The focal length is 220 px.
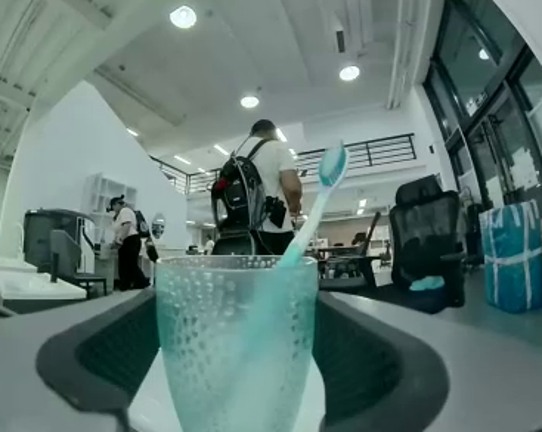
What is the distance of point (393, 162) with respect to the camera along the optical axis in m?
5.403

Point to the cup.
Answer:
(237,363)

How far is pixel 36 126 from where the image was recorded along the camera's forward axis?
1.756 metres

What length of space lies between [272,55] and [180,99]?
320.2 cm

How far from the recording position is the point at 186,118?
6.933 meters

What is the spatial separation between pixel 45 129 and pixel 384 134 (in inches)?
289.84

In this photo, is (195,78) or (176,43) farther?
(195,78)

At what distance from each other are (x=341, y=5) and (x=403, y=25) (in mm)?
1296

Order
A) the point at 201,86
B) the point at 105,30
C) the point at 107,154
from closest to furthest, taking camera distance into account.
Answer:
1. the point at 105,30
2. the point at 107,154
3. the point at 201,86

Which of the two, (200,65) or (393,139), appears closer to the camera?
(200,65)

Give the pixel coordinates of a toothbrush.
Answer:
[333,165]

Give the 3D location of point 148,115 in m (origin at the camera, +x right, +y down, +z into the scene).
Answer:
(-4.208, -3.415, 6.470)

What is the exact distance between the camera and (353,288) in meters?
1.563

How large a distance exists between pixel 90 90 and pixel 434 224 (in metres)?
4.902

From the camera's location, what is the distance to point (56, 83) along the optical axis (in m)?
1.392

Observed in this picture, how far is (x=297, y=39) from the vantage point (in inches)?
169.06

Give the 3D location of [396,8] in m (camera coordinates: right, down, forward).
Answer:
(2.776, -4.090, 3.181)

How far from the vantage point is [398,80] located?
4685 millimetres

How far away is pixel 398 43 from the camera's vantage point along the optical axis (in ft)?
11.891
